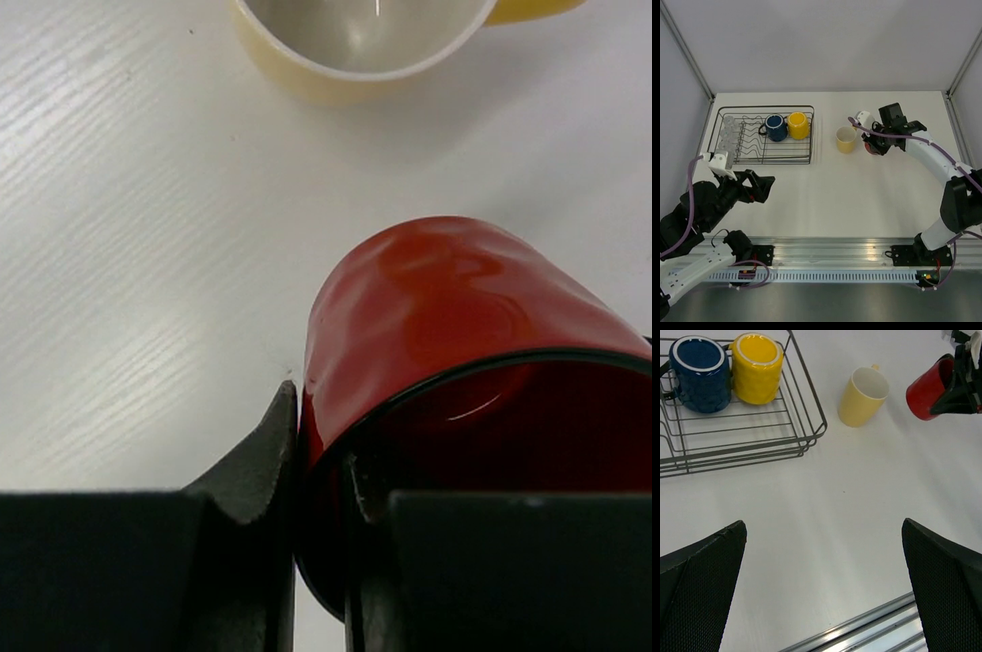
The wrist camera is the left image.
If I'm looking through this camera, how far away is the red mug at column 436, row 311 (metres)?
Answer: I'd estimate 0.105 m.
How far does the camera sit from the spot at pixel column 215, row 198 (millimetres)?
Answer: Around 239 mm.
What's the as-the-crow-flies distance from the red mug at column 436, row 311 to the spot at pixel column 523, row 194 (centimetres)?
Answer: roughly 18.1 cm
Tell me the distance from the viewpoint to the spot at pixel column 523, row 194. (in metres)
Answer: 0.258 m, roughly.
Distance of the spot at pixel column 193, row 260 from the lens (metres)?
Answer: Roughly 0.245 m from the viewpoint.
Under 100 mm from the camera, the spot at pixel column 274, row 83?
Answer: no
